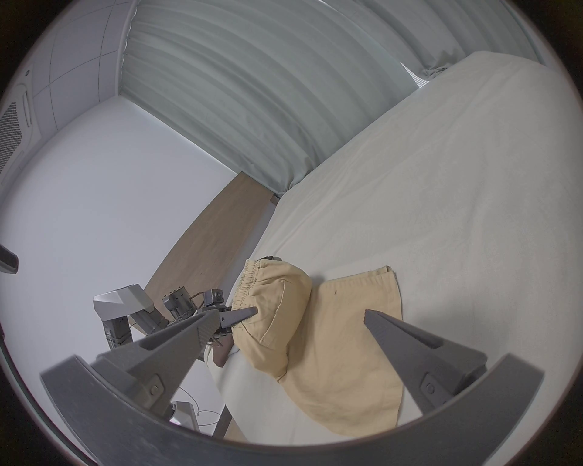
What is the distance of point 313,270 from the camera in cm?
43.8

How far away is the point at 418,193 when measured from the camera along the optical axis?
0.899ft

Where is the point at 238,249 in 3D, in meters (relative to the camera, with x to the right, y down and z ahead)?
(-0.388, 0.113, 1.137)

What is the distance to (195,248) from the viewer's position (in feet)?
3.167

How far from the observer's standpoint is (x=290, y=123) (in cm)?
102.1

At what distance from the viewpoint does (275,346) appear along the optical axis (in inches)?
9.05

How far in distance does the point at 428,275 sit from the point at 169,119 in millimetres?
2040

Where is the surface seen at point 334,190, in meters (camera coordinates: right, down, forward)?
(0.186, -0.183, 0.639)

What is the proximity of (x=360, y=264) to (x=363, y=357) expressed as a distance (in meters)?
0.178

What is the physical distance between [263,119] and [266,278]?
121.1 centimetres

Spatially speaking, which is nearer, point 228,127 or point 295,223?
point 295,223

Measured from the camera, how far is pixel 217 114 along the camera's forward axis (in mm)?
1038

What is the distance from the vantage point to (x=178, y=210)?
101.3cm

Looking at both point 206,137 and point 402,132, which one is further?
point 206,137

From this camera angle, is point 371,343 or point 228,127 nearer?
point 371,343

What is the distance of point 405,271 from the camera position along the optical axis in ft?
0.716

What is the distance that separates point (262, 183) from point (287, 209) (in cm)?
57.0

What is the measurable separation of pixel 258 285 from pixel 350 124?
113.4 cm

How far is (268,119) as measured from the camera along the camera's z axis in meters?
1.006

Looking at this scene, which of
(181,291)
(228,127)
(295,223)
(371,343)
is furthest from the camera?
(228,127)

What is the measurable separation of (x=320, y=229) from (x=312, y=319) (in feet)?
0.996

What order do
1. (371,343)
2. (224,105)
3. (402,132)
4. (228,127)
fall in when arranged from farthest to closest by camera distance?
1. (228,127)
2. (224,105)
3. (402,132)
4. (371,343)

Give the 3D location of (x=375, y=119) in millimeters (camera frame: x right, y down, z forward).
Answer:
(550, -742, 806)
